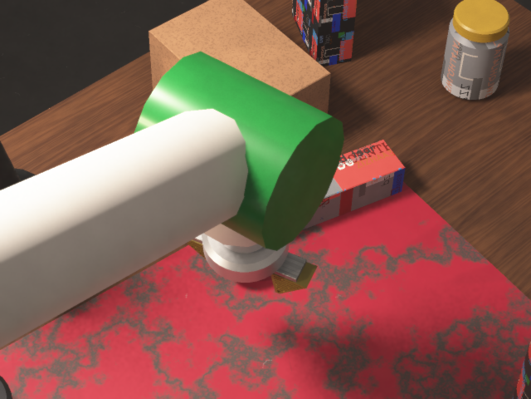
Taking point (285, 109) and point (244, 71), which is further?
point (244, 71)

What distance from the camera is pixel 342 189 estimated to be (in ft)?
3.90

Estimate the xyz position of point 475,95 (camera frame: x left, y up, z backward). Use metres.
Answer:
(-0.218, 0.108, -1.311)

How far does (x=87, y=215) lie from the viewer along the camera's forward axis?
0.71 meters

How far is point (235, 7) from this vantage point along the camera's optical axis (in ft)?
4.21

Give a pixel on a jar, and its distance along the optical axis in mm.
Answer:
[475, 49], 1264 mm

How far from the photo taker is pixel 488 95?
1318 mm

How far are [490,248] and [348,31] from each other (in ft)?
0.93

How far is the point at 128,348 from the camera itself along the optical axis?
1113 millimetres

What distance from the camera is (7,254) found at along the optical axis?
2.181 feet

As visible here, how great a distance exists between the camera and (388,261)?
1.18 meters

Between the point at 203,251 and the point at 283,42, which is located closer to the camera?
the point at 203,251

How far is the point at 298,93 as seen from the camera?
1.21 meters

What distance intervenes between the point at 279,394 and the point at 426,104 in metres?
0.39

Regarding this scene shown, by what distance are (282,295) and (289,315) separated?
0.02 metres

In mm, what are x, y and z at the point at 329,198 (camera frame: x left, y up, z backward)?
(-60, 1, -1187)

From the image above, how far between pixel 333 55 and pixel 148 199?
0.62 metres
